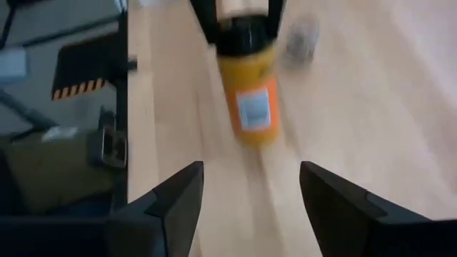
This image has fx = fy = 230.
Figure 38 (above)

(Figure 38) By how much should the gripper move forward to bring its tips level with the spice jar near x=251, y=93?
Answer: 3.3 inches.
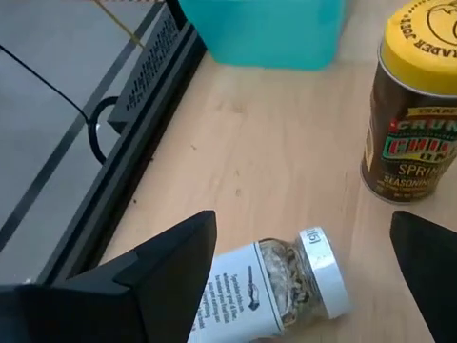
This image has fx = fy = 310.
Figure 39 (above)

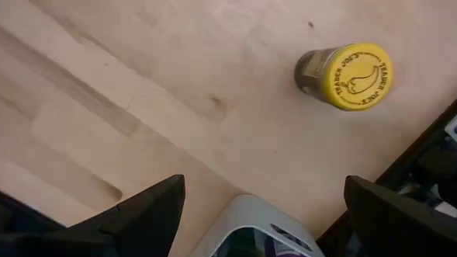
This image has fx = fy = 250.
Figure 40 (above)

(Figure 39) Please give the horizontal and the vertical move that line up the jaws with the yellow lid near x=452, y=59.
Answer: Right by 2.0 inches, then up by 2.2 inches.
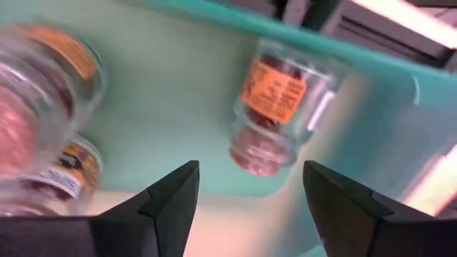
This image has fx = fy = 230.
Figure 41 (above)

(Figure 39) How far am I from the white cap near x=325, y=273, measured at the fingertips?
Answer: 1.6 inches.
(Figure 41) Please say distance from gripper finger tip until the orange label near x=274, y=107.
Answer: 1.2 inches.
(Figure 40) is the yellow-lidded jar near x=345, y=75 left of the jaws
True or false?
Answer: False.
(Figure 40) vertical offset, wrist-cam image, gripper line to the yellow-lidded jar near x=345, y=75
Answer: Up by 1.4 inches.
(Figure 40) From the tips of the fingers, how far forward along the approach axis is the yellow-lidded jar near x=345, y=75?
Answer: 3.5 inches.
